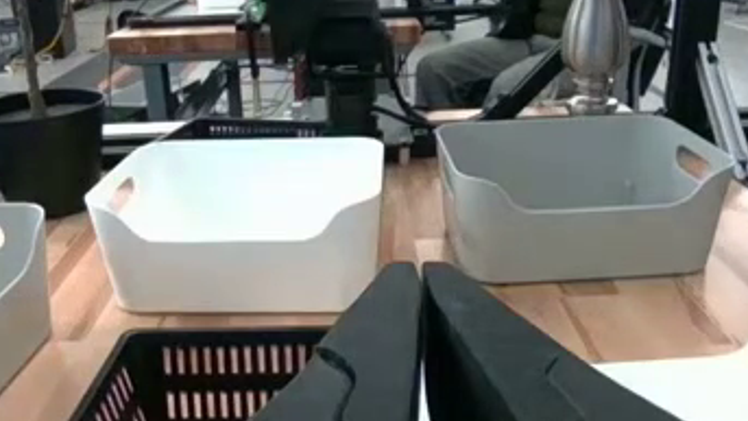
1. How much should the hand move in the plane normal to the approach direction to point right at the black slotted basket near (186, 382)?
10.7 cm left, 18.3 cm down
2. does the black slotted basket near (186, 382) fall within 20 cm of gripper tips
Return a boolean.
False
